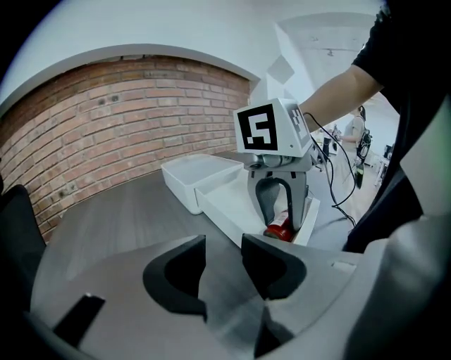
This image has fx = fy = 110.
How far away from the viewer does the bottle located at (280, 230) sit? No need to be exact. -> 15 cm
how far away is the point at (158, 205) from the bottle located at (280, 230)
No need to be exact. -> 33 cm
What is the direct line distance between the point at (180, 255) and the point at (268, 112)? No need to be exact. -> 15 cm
